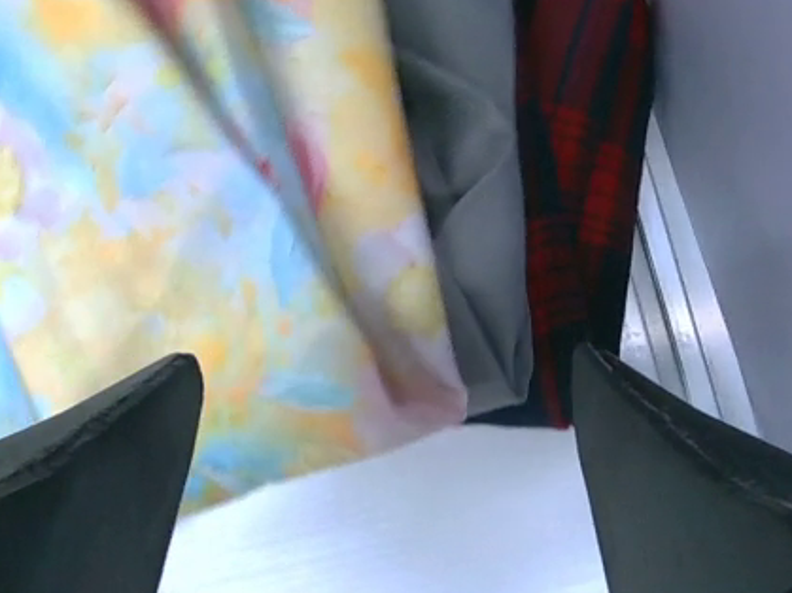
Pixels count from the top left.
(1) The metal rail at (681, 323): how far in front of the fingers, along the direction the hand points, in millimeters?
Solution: 92 mm
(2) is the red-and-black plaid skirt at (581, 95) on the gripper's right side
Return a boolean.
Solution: true
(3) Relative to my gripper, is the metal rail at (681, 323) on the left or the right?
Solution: right
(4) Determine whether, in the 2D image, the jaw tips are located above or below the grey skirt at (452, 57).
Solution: below
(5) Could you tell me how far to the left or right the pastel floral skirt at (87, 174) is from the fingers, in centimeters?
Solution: left: 8.3 cm
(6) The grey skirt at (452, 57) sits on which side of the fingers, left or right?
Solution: right
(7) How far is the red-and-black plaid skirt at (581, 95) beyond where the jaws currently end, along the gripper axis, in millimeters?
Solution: 135 mm
